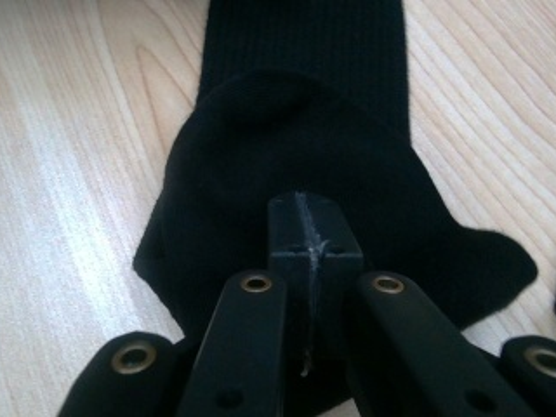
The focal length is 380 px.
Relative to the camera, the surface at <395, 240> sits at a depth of 9.7 cm.
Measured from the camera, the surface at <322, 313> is 8.1 cm away.
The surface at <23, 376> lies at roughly 9.8 cm from the camera.
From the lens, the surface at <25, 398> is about 9.6 cm away.
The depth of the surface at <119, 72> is 13.2 cm.
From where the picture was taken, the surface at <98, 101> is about 12.7 cm away.
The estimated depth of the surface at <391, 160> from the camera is 10.1 cm.
